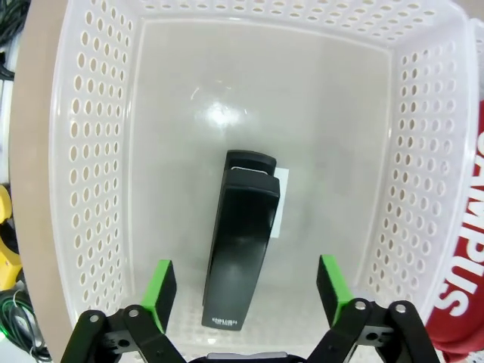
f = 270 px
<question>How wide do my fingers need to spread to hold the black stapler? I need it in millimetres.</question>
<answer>approx. 29 millimetres</answer>
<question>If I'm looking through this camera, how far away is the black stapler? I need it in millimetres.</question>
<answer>approx. 148 millimetres</answer>
